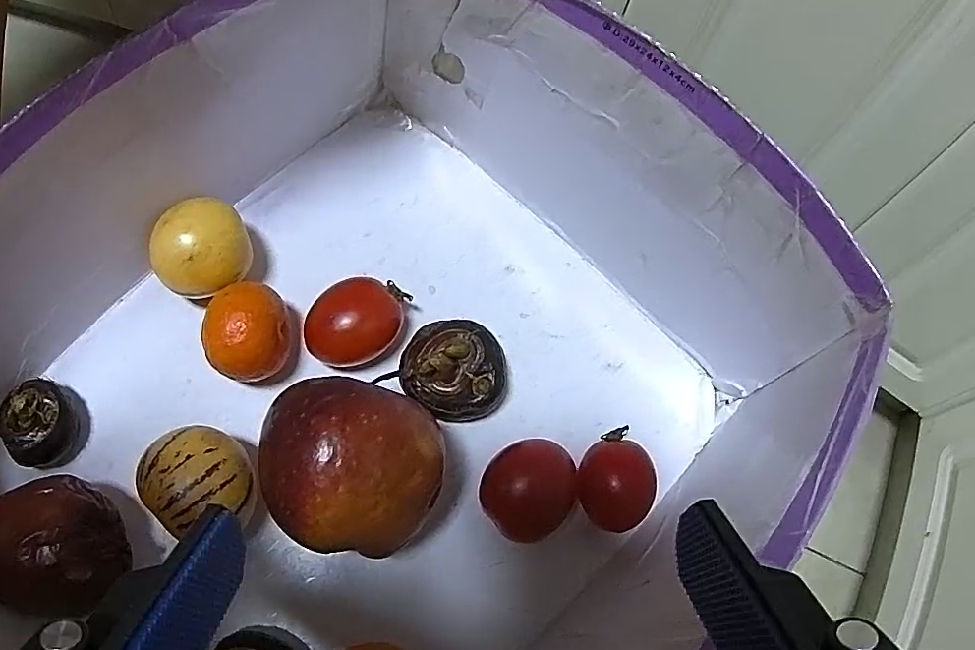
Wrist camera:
1. Depth of the red fruit at (527,486) from the viewer?
~21.6 cm.
2. Any idea how wide the red fruit at (527,486) is?
~3.8 cm.
